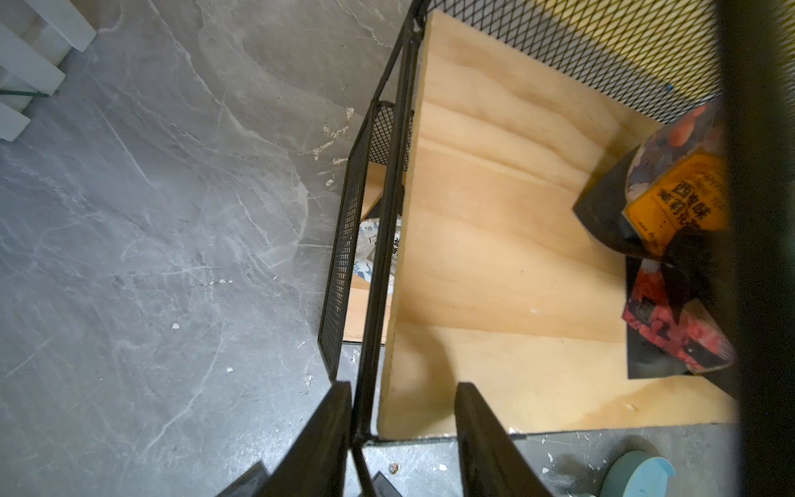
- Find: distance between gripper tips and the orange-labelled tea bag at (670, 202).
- 14.7 cm
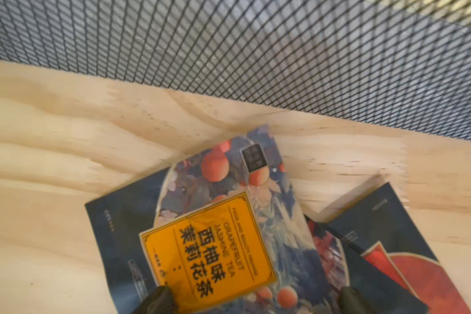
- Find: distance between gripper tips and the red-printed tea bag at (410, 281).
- 7.5 cm
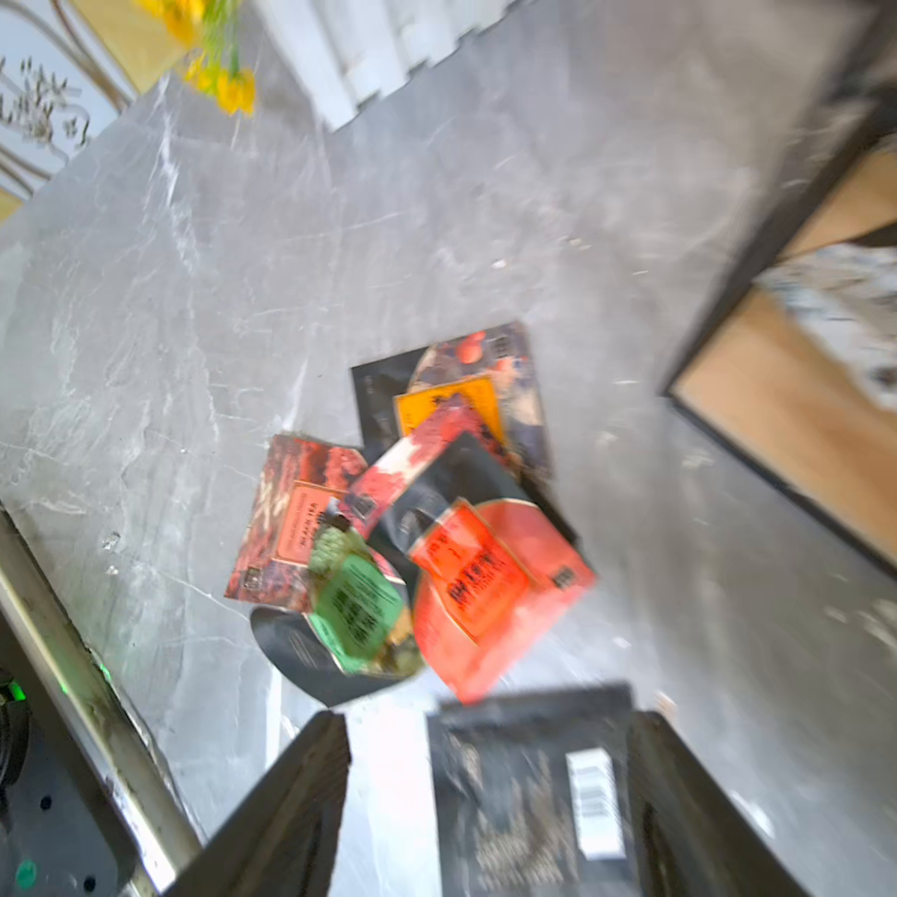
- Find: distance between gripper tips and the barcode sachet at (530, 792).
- 14.5 cm
